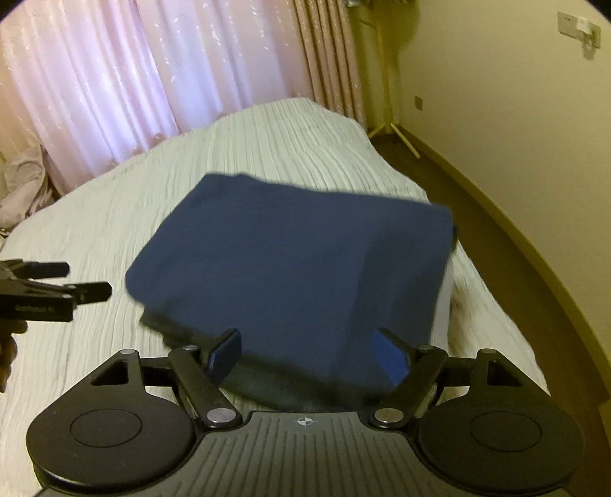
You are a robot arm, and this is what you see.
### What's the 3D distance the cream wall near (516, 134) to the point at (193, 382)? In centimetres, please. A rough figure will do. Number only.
128

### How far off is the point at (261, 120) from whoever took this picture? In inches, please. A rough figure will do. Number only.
35

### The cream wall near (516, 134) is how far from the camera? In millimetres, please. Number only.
824

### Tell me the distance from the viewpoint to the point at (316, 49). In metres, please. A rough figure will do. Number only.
1.19

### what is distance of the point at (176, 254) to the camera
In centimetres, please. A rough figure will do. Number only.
29

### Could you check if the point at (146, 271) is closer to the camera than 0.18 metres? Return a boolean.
false

